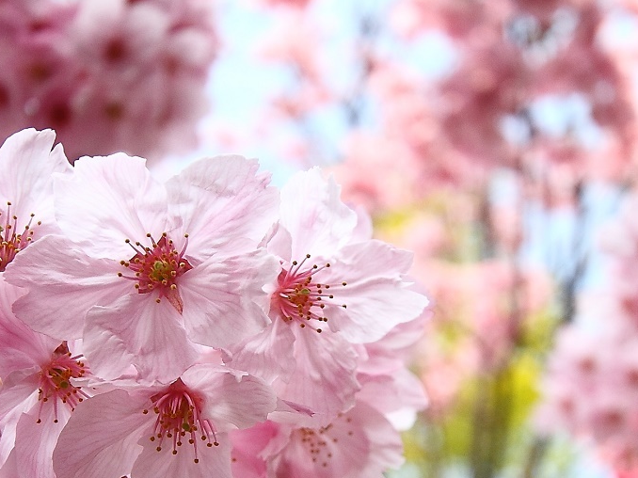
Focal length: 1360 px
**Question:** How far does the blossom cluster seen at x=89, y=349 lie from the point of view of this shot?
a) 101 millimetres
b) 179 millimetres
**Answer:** b

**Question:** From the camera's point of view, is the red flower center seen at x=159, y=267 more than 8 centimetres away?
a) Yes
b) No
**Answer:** a

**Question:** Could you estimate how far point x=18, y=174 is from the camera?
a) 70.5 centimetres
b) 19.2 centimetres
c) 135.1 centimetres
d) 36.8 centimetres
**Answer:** b

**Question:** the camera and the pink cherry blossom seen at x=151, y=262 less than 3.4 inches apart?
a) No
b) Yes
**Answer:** a

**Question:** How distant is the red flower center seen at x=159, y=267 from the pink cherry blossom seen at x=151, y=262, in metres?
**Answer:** 0.002 metres.

